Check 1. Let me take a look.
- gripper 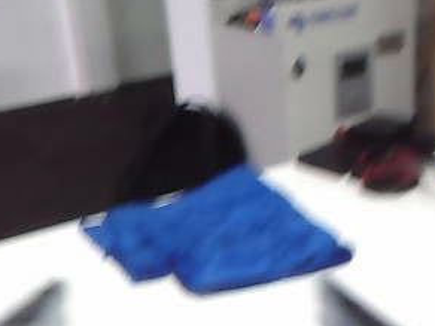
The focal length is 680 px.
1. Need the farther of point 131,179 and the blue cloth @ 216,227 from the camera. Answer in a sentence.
In terms of distance to the camera, between point 131,179 and the blue cloth @ 216,227 the larger belongs to point 131,179.
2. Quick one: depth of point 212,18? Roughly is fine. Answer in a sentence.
Point 212,18 appears at a camera distance of 2.4 m.
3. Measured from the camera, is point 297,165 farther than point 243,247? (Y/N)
Y
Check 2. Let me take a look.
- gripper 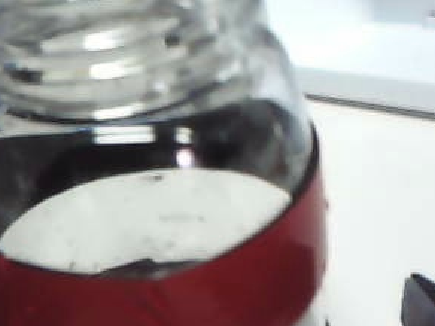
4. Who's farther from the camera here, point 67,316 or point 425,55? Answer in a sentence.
For point 67,316 versus point 425,55, the deeper object is point 425,55.
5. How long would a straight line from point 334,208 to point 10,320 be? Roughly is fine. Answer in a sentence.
Point 334,208 and point 10,320 sit about 0.2 m from each other.
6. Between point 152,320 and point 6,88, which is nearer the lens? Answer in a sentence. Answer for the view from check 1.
Of point 6,88 and point 152,320, the shallower in depth is point 152,320.
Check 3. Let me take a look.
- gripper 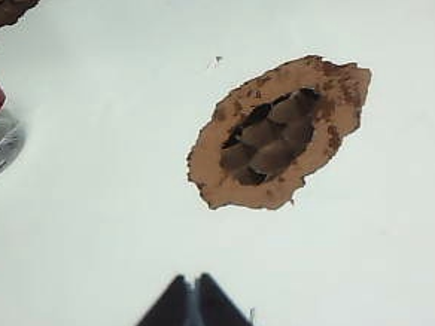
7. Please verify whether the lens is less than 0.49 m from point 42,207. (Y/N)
Y
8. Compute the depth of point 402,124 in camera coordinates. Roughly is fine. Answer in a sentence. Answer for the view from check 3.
The camera's distance to point 402,124 comes out to 0.3 m.
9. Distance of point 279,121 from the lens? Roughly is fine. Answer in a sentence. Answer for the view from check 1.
The z-distance from the camera to point 279,121 is 2.2 m.
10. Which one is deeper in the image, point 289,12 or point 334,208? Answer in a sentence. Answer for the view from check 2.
From the camera's viewpoint, the farther of point 334,208 and point 289,12 is point 289,12.
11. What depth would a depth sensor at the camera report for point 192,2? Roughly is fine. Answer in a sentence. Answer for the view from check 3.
Point 192,2 lies at roughly 0.5 m from the camera.
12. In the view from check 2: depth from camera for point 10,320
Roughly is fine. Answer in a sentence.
The range from the camera to point 10,320 is 0.1 m.
